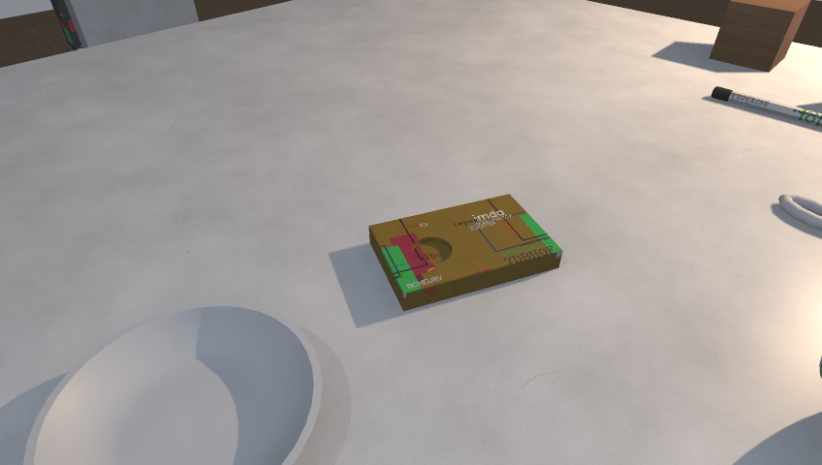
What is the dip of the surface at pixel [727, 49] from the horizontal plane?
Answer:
90°
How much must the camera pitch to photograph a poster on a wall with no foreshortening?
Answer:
38°
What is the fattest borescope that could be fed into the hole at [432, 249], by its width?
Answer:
0.02 metres
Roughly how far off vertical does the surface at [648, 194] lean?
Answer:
90°
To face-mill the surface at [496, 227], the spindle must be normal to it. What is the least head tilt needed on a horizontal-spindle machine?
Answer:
90°
